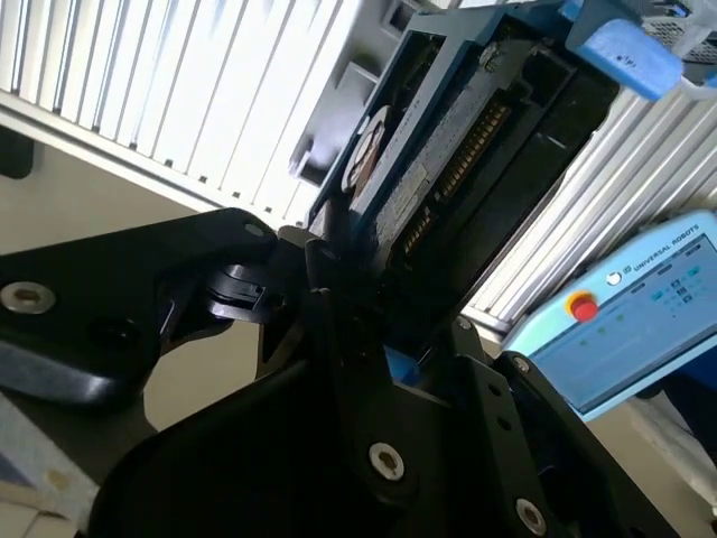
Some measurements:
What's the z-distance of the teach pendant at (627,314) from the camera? Around 0.562 metres.
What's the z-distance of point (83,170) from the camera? Around 1.355 metres.
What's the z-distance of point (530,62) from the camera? Around 0.094 metres.
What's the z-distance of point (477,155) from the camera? Around 0.104 metres.
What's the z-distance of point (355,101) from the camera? Around 0.457 metres.
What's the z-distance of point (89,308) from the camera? Around 0.071 metres.
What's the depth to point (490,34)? Around 0.110 metres.
